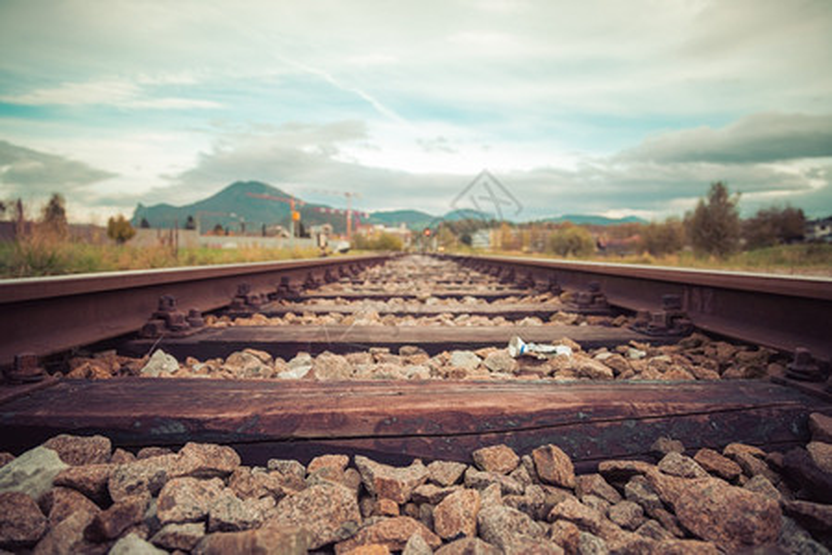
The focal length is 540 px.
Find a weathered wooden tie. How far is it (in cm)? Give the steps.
Position in the image: (381, 337)
Edges: (121, 348), (675, 337)
Span in pixels = sqrt((675 - 121)^2 + (348 - 337)^2) = 554 px
Physical span ≈ 150.0 cm
Depth = focal length * physical span / span in pixels = 540 * 150.0 / 554 = 146.2 cm
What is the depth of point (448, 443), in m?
1.227
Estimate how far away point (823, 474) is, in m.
1.205
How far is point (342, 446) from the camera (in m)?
1.225
